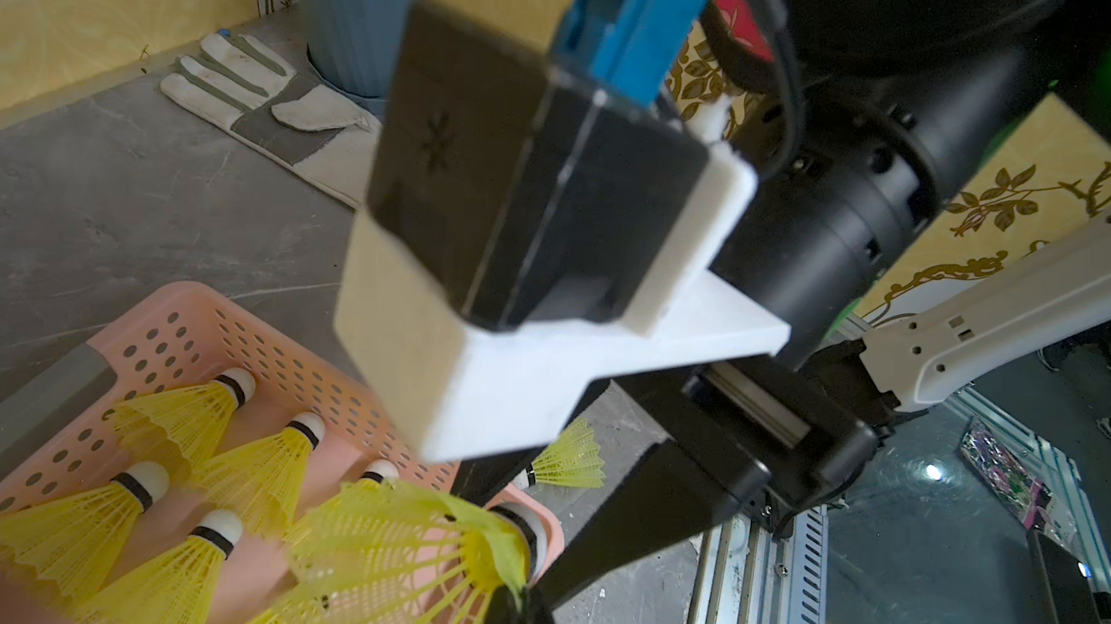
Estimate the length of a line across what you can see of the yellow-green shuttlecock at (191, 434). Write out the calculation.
Actual size ≈ 4.7 cm
Edges: (178, 388), (200, 463)
Apparent size = √((200 - 178)² + (463 - 388)²) = 78 px
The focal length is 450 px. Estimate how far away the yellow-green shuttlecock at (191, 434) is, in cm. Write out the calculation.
Depth = focal length × actual size / apparent size = 450 × 4.7 / 78 = 27.1 cm
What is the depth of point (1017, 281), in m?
0.293
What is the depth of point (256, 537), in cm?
30.2
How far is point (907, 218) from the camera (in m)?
0.111
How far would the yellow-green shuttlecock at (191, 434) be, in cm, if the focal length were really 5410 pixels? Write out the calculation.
Depth = focal length × actual size / apparent size = 5410 × 4.7 / 78 = 326.0 cm
